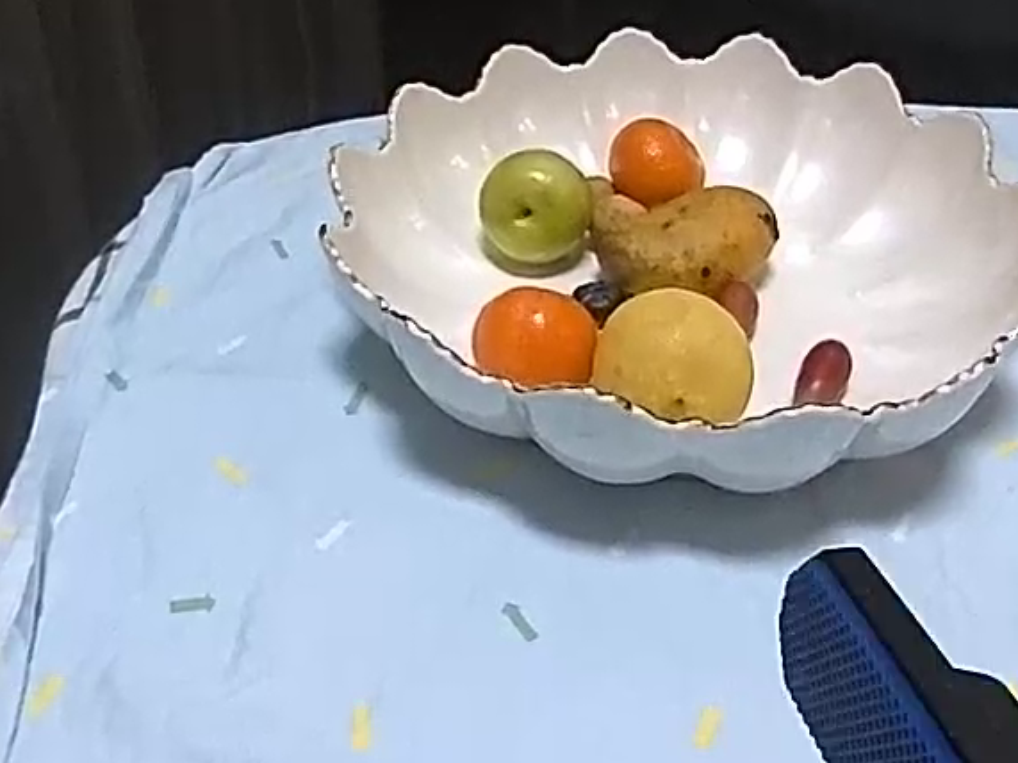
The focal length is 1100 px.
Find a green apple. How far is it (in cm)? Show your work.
Pixel: (535, 209)
Edge pixels: (478, 213), (594, 213)
Size in pixels = 594 − 478 = 116 px
Actual size ≈ 4.9 cm
Depth = focal length × actual size ÷ size in pixels = 1100 × 4.9 ÷ 116 = 46.5 cm
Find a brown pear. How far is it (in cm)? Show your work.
Pixel: (687, 236)
Edge pixels: (594, 243), (776, 243)
Size in pixels = 776 − 594 = 182 px
Actual size ≈ 7.5 cm
Depth = focal length × actual size ÷ size in pixels = 1100 × 7.5 ÷ 182 = 45.3 cm
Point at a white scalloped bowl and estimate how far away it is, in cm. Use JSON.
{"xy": [919, 241], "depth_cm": 42.9}
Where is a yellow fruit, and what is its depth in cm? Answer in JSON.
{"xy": [673, 357], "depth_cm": 33.4}
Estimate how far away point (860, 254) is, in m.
0.450
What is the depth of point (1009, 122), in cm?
54.3
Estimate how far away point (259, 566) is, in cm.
34.5
